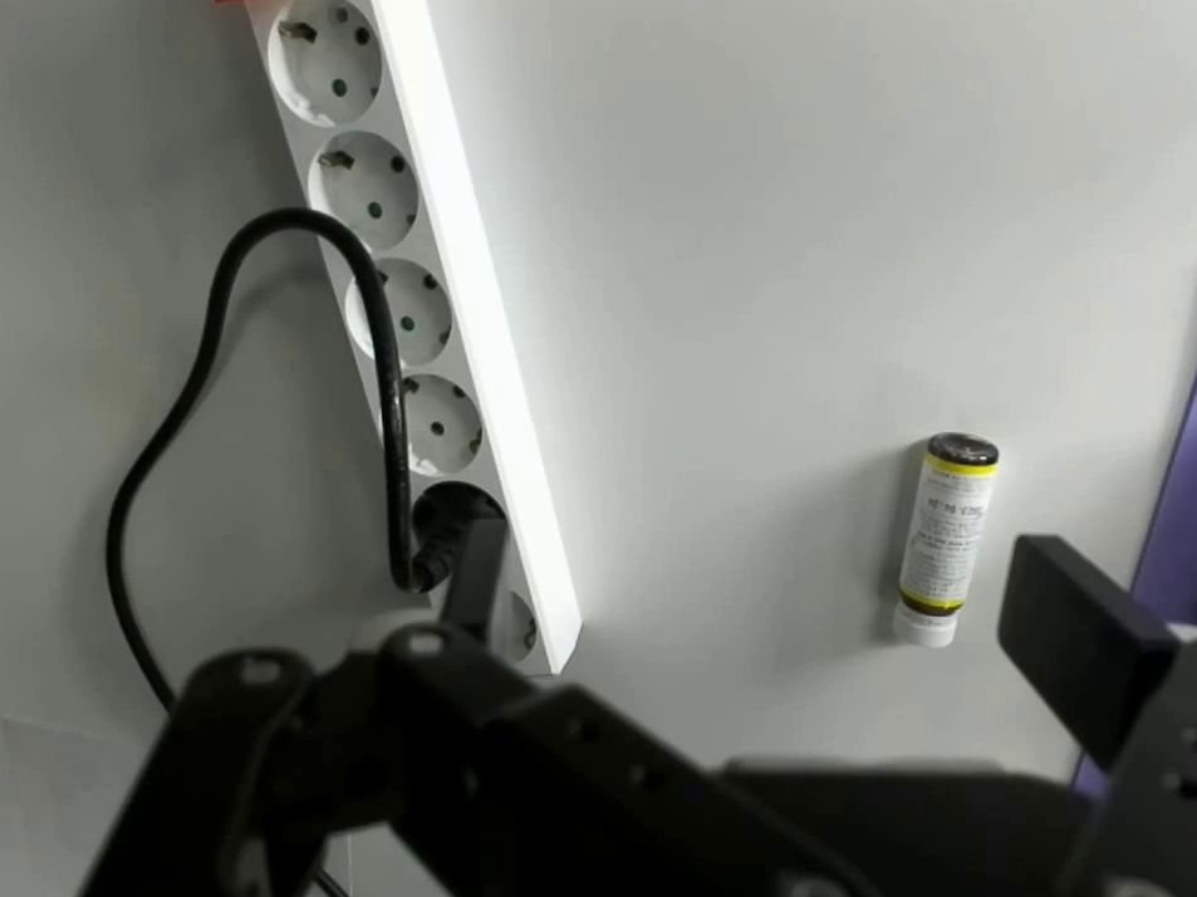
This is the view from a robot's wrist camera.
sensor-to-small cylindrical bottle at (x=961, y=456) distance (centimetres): 31.5
